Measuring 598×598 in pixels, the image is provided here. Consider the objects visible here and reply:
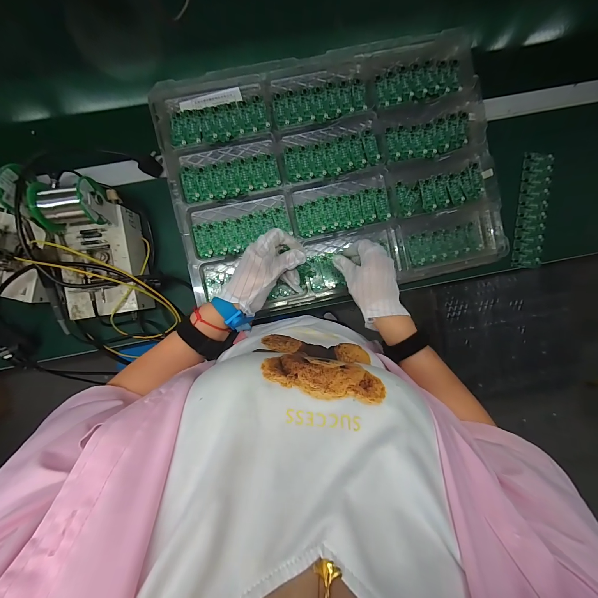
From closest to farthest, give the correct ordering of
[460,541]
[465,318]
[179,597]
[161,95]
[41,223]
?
[179,597]
[460,541]
[41,223]
[161,95]
[465,318]

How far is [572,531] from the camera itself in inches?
7.74

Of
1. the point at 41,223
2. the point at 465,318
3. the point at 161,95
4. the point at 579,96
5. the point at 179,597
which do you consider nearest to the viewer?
the point at 179,597

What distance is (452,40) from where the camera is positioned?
0.50 metres

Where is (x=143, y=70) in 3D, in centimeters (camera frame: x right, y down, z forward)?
(-38.4, -56.4, 69.4)

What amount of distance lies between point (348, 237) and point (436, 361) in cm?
25.1

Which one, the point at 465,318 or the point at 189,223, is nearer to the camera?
the point at 189,223

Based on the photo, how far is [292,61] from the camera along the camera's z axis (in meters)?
0.48

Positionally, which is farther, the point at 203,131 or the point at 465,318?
the point at 465,318

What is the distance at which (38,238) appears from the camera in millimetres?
438

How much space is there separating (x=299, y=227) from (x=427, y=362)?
0.29 m

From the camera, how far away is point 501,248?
50.7 centimetres

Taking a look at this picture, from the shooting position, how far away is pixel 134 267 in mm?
481

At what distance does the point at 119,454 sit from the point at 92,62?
89.0 cm

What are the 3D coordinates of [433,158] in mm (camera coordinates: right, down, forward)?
(238, -249, 498)

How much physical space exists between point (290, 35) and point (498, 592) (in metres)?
0.97

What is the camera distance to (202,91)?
1.593 feet

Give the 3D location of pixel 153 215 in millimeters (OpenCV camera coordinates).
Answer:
(-279, -160, 540)

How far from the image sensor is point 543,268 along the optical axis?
798 mm

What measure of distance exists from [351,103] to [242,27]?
43.3cm

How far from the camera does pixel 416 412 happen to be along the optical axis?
214 mm

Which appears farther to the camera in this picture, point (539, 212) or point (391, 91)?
point (539, 212)

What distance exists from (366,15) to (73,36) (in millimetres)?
647
